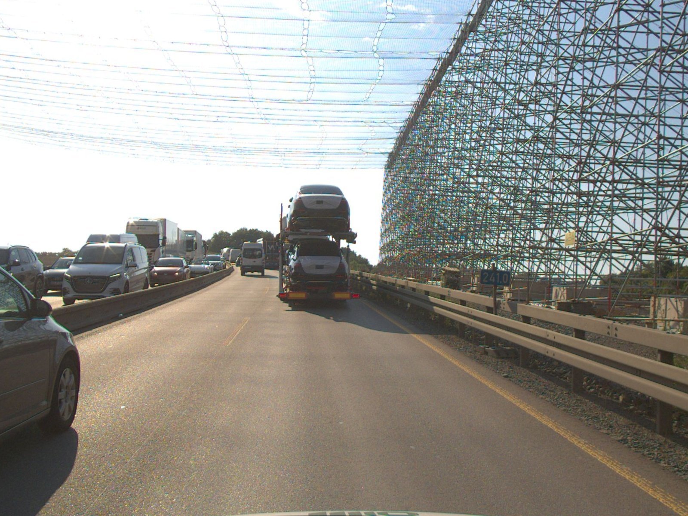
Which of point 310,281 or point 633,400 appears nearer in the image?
point 633,400

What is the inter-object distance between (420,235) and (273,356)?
155 feet

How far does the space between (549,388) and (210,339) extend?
6.70m

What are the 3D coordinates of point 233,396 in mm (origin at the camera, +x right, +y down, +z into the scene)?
(-1225, 1468, 7684)

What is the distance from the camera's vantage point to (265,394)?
7.89 meters

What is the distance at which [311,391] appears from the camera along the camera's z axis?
811 centimetres

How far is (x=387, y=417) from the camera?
22.3ft

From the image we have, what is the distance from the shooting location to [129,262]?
74.2ft

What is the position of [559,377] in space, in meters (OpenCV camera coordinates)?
(2.88, 1.52, 9.39)

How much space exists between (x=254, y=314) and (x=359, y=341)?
6463 millimetres

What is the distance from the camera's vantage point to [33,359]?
522cm

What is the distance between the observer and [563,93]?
922 inches

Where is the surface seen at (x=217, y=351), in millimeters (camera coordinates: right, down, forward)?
(-2075, 1475, 11377)

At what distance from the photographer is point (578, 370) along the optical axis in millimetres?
8423

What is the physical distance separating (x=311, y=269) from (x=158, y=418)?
14.4m

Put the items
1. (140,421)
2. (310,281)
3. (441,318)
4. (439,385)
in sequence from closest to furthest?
(140,421) → (439,385) → (441,318) → (310,281)

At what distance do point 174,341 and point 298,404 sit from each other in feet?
19.1

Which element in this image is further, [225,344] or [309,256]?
[309,256]

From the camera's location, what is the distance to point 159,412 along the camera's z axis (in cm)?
682

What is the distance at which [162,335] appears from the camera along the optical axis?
13.5m

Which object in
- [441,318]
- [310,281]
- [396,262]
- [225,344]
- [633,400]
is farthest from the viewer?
[396,262]

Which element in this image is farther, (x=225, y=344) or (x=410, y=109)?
(x=410, y=109)

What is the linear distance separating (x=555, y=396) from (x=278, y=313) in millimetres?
12013
